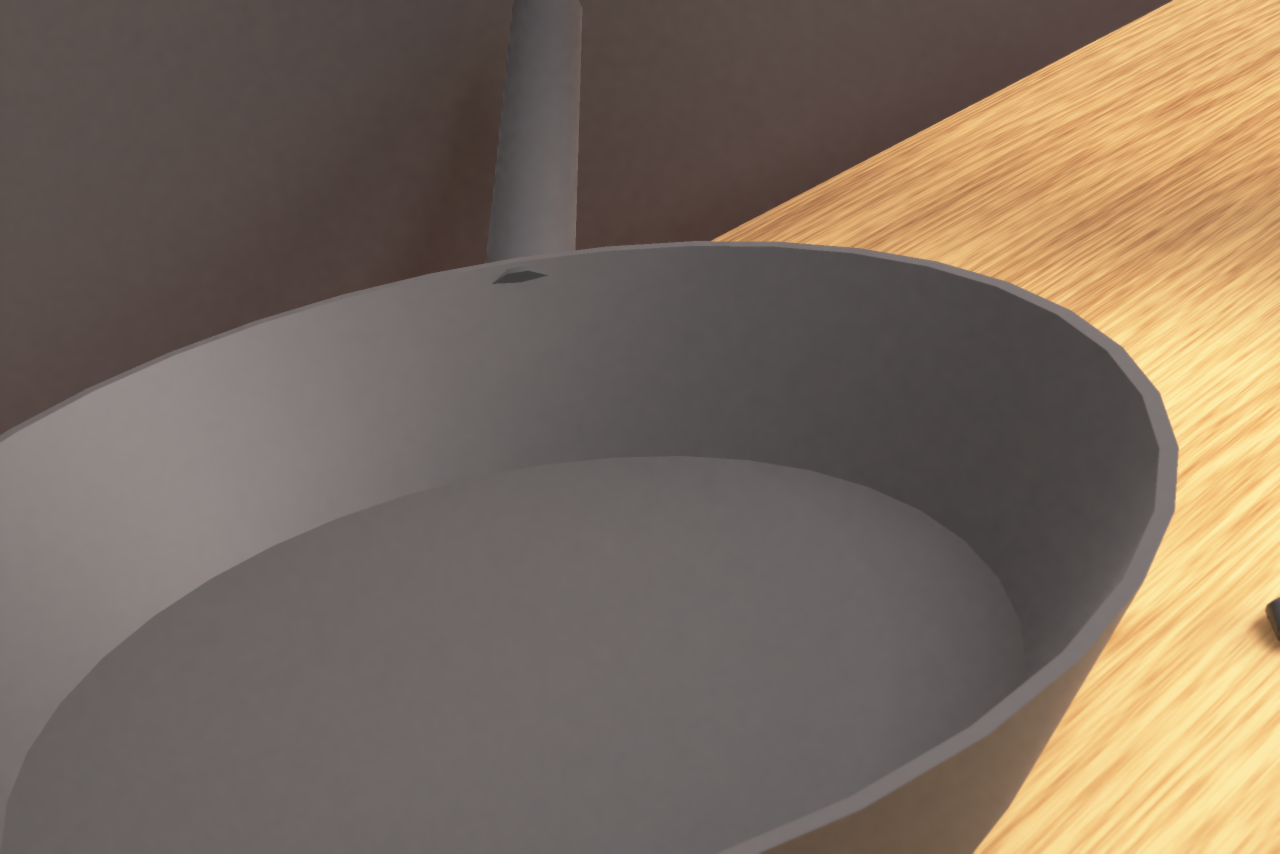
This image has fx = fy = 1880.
- I'd like to know how much farther point 227,438 is than point 219,831 from where the camera is. Measure in inches.
- Approx. 3.8 inches
- How far back from the lens is point 934,837 in inches?
- Approx. 10.1 inches
- How far away does point 1094,318 sit from the point where this was shot in inches?
- Approx. 18.2 inches
- camera to point 377,287 distance pls
Measure in inches.
- Approx. 17.1 inches
- Which is the closer of the two, point 903,728 or point 527,118?
- Point 903,728
